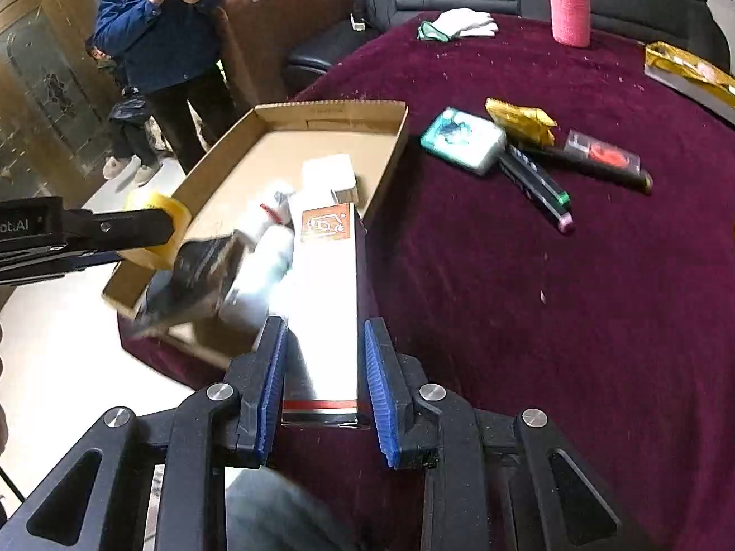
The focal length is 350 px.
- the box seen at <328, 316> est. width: 2.8 centimetres
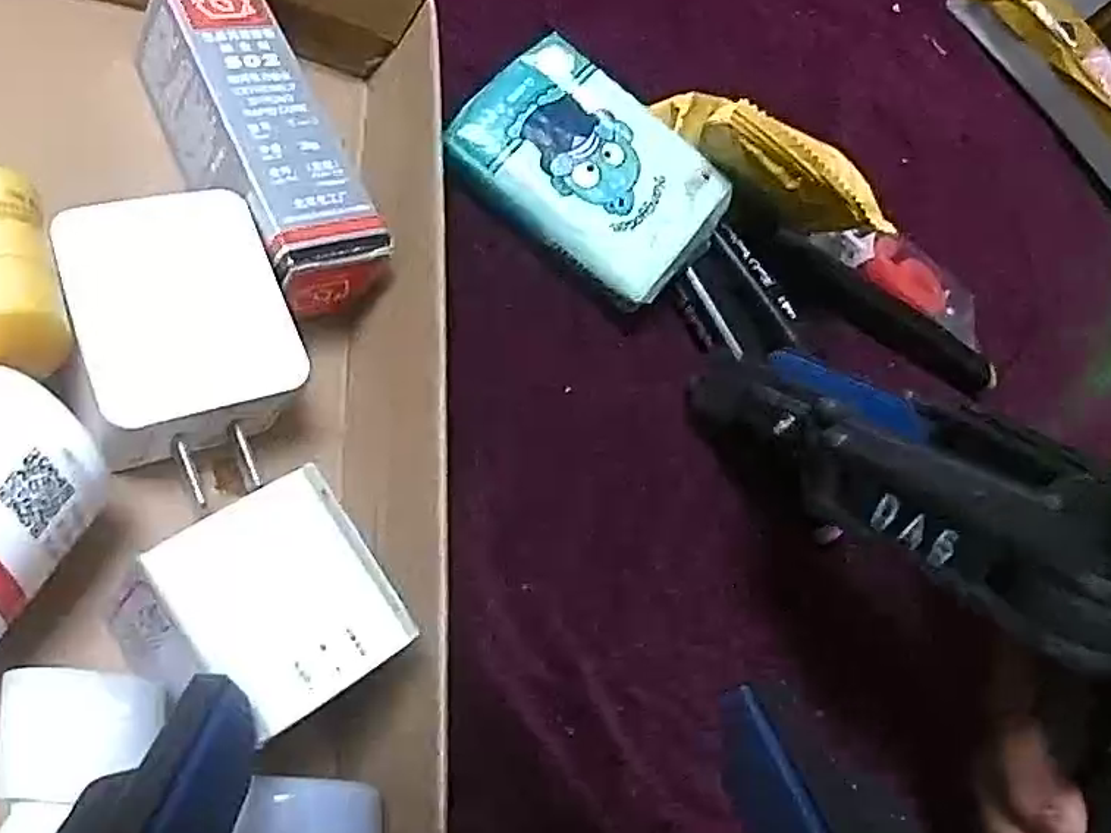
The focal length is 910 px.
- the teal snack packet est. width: 7.7 centimetres
